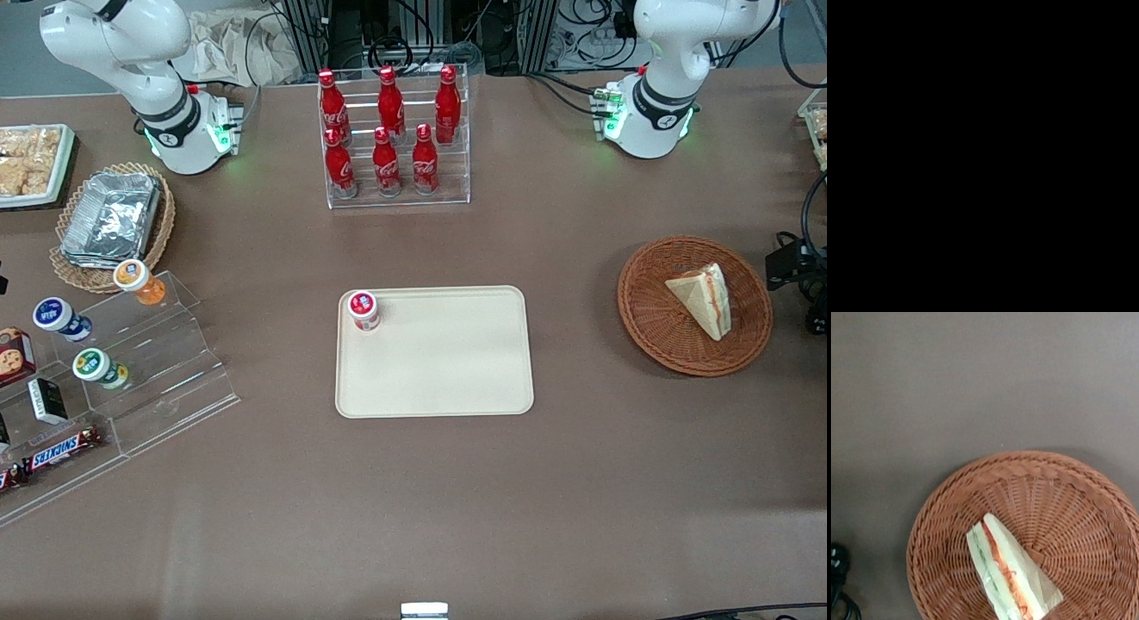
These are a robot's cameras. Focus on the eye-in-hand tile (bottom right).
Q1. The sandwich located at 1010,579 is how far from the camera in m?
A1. 0.493

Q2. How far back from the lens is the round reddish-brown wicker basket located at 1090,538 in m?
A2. 0.548

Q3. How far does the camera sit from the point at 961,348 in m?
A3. 0.546

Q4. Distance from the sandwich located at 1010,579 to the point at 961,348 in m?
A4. 0.277

